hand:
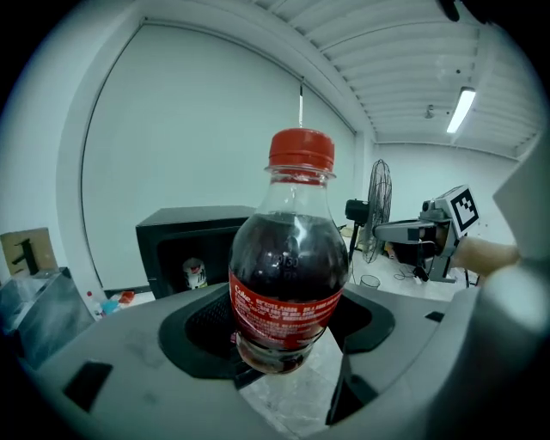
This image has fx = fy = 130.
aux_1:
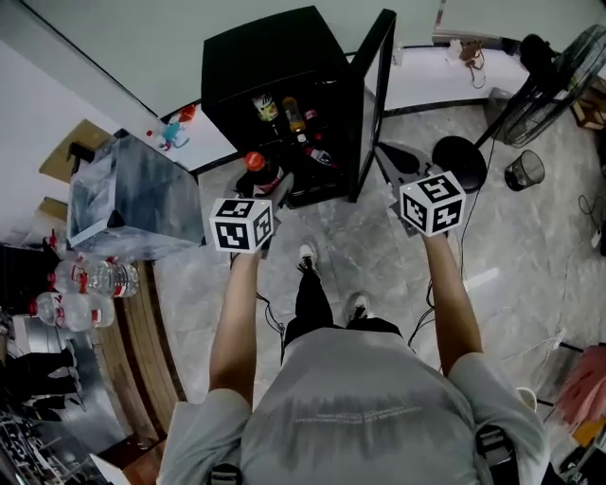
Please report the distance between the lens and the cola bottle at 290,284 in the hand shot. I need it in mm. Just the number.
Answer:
57
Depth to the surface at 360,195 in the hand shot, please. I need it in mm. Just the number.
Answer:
2227
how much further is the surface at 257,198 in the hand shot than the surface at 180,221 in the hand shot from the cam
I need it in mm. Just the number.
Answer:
809
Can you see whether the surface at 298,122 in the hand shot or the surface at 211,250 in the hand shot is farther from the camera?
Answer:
surface at 298,122 in the hand shot
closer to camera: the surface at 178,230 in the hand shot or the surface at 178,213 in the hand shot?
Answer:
surface at 178,230 in the hand shot
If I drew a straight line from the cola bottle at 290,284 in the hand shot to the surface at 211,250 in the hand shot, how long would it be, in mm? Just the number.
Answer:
492
